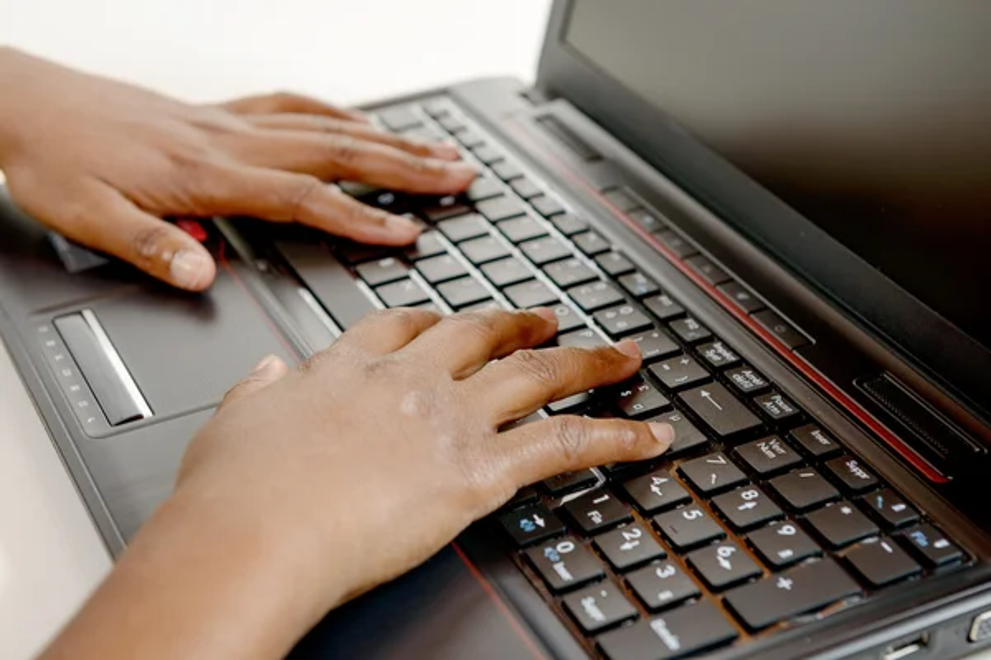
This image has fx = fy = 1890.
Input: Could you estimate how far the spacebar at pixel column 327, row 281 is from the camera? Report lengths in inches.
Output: 24.0 inches
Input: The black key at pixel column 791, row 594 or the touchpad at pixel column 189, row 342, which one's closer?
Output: The black key
